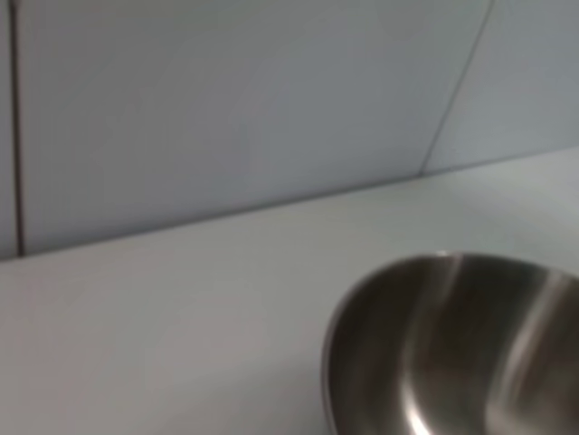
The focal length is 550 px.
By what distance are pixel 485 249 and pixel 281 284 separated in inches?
7.99

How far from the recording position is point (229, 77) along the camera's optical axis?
37.8 centimetres

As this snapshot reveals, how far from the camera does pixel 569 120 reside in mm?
708

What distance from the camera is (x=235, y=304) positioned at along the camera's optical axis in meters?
0.357

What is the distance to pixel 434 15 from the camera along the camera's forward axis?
455mm

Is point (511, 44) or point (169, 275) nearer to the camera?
point (169, 275)

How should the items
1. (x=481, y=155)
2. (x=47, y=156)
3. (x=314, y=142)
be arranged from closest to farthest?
(x=47, y=156)
(x=314, y=142)
(x=481, y=155)

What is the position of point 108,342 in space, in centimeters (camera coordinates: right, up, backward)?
(-9.8, -6.9, -31.1)

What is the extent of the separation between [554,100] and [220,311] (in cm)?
50.9

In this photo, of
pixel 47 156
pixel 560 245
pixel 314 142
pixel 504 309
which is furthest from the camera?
pixel 560 245

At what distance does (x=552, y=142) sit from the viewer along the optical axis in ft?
2.354

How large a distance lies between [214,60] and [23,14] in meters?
0.118

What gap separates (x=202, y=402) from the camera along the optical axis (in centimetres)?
29.1

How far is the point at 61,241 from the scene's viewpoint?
37.9cm

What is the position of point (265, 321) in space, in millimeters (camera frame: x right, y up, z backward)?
(-11, -64, -350)

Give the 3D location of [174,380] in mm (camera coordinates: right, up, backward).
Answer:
(-59, -87, -299)

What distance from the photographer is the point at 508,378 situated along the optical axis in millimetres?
296

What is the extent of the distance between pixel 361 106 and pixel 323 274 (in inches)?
6.13

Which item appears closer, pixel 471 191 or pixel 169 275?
pixel 169 275

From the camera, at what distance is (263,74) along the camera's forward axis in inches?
15.47

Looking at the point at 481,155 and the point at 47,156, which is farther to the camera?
the point at 481,155

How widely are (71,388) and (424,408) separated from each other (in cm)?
18.4

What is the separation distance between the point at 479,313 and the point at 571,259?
25.6cm
